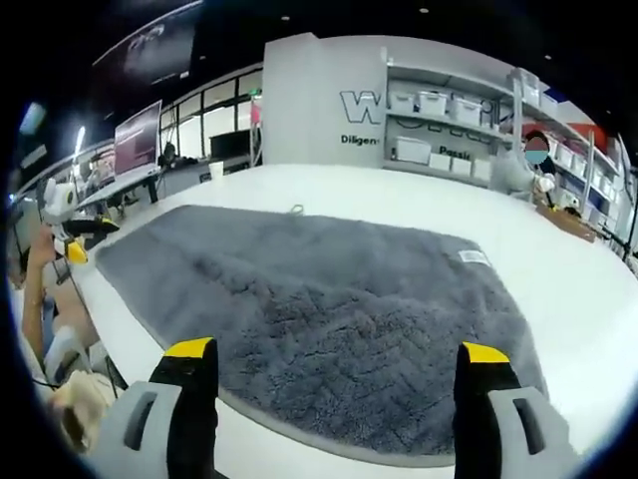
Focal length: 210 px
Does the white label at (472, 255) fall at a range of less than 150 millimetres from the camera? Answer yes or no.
no
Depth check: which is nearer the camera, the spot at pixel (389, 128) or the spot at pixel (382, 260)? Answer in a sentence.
Measured from the camera, the closer of the spot at pixel (389, 128) and the spot at pixel (382, 260) is the spot at pixel (382, 260).
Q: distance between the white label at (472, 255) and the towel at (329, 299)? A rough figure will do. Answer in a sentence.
The white label at (472, 255) and the towel at (329, 299) are 230 millimetres apart.
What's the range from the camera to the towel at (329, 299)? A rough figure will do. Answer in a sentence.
The depth at the towel at (329, 299) is 196 millimetres.
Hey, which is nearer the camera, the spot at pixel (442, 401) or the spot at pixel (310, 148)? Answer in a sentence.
In the comparison between the spot at pixel (442, 401) and the spot at pixel (310, 148), the closer to the camera is the spot at pixel (442, 401).
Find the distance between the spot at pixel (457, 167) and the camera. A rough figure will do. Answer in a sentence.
Seen from the camera, the spot at pixel (457, 167) lies at a depth of 1964 millimetres.
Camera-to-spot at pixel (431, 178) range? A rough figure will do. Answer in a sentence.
From the lens, the spot at pixel (431, 178) is about 961 millimetres away.
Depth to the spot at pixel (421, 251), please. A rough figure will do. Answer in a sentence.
The spot at pixel (421, 251) sits 276 millimetres from the camera.
